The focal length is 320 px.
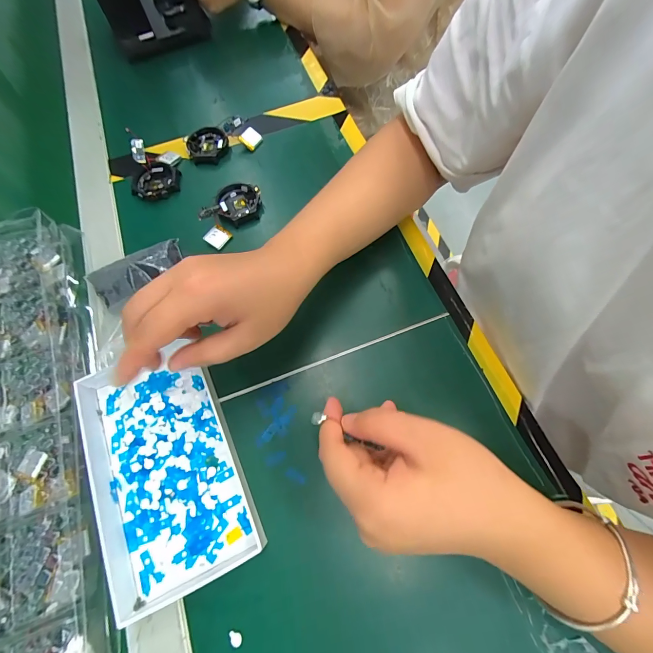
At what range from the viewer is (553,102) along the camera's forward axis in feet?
0.583

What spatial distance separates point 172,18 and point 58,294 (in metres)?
0.413

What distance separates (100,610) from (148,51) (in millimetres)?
648

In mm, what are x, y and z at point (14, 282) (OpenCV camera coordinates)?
(-308, -43, 318)

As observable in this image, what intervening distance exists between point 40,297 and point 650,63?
458 mm

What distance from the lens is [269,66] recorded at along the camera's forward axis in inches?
17.99

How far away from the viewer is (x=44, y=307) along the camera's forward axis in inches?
12.05

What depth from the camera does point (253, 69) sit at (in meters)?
0.460

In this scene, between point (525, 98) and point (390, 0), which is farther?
point (390, 0)

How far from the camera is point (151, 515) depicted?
0.806ft

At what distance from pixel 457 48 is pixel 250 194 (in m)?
0.223

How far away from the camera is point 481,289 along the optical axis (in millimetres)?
272

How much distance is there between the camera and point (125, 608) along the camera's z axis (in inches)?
8.31

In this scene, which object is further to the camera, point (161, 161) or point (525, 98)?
point (161, 161)

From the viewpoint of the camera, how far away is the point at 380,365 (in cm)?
29.2

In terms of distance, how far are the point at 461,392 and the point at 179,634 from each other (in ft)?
0.898

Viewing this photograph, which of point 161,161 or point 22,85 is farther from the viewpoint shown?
point 22,85

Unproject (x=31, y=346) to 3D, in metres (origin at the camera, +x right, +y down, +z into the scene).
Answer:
(-0.269, 0.018, 0.294)

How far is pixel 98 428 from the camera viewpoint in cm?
26.7

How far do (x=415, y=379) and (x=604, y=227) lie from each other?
0.168 m

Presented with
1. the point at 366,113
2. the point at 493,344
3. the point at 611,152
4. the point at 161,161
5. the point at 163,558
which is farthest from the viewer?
the point at 366,113

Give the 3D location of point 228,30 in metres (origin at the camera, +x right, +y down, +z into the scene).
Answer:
(-0.142, -0.431, 0.469)

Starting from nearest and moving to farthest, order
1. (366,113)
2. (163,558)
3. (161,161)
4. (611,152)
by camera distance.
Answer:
(611,152) < (163,558) < (161,161) < (366,113)
